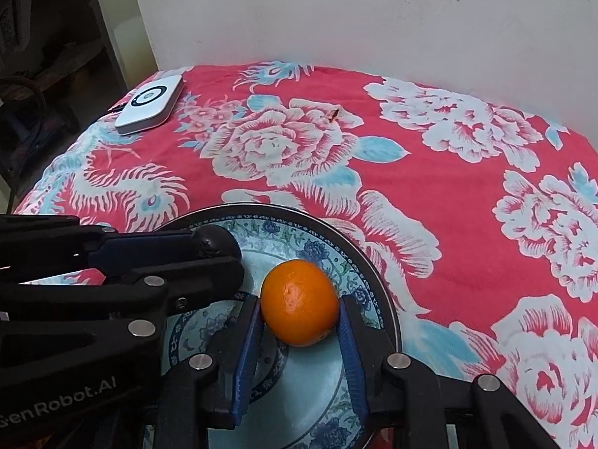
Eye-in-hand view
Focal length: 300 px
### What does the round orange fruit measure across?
The width of the round orange fruit is 1.1 inches.

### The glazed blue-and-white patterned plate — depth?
The glazed blue-and-white patterned plate is at a depth of 4.3 inches.

